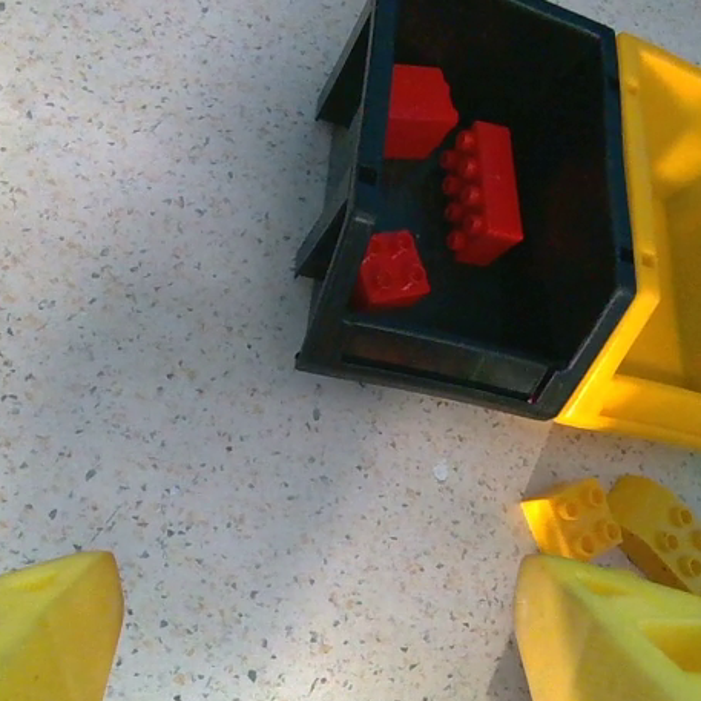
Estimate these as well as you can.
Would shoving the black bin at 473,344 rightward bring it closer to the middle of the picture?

No.

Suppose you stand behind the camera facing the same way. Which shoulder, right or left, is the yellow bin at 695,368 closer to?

Right.

